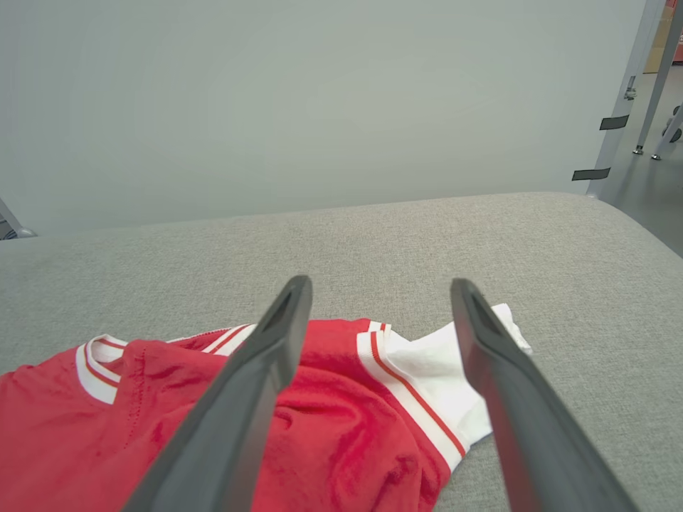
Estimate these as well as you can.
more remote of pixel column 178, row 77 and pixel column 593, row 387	pixel column 178, row 77
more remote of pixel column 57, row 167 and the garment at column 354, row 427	pixel column 57, row 167
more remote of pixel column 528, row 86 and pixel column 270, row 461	pixel column 528, row 86
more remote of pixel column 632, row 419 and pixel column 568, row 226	pixel column 568, row 226
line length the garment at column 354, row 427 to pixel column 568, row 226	32.5 cm
